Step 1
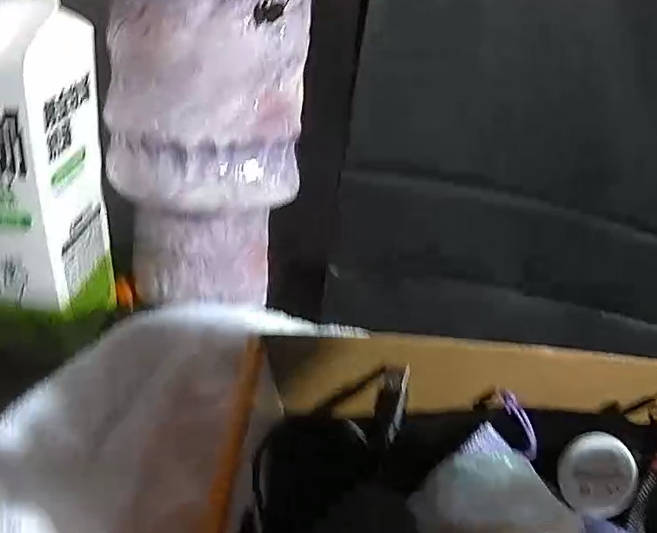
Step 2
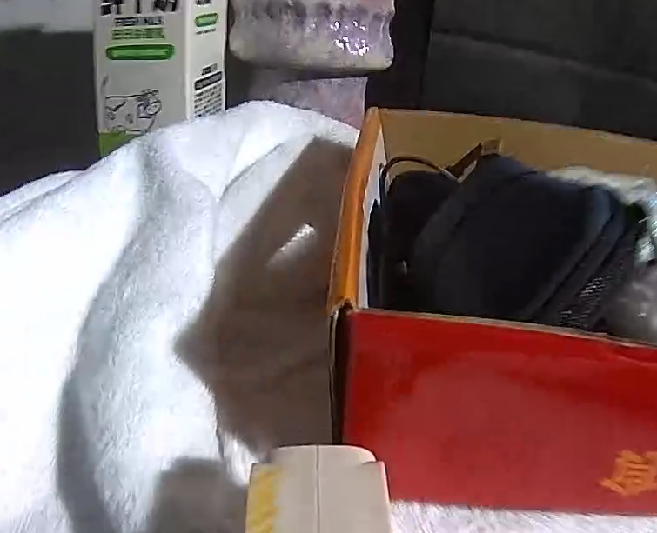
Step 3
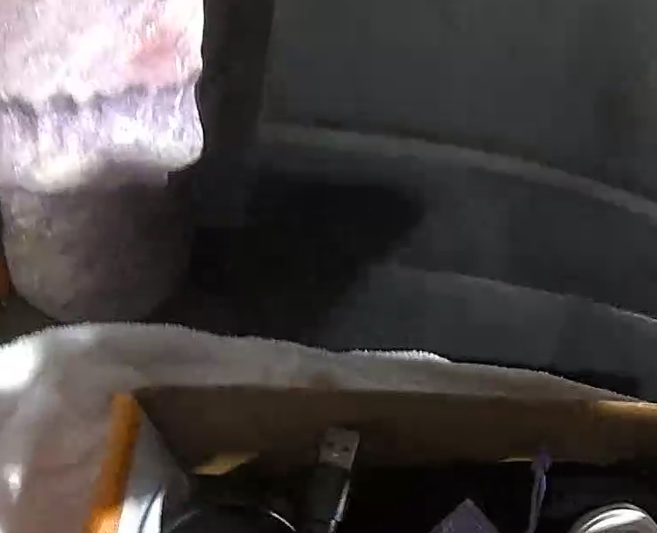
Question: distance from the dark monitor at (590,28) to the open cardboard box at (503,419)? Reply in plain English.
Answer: The estimated distance from the open cardboard box at (503,419) to the dark monitor at (590,28) is 5.8 inches.

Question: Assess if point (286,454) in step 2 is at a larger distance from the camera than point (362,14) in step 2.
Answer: no

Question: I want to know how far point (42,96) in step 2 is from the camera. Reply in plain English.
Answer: Seen from the camera, point (42,96) in step 2 lies at a depth of 23.8 inches.

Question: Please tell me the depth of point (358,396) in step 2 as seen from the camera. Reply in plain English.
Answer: The estimated depth of point (358,396) in step 2 from the camera is 6.8 inches.

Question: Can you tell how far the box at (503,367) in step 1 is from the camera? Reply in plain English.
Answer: The z-distance from the camera to the box at (503,367) in step 1 is 11.9 inches.

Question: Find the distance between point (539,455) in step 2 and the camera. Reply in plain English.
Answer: The camera is separated from point (539,455) in step 2 by 6.9 inches.

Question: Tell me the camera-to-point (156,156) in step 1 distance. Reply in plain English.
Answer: Seen from the camera, point (156,156) in step 1 lies at a depth of 13.8 inches.

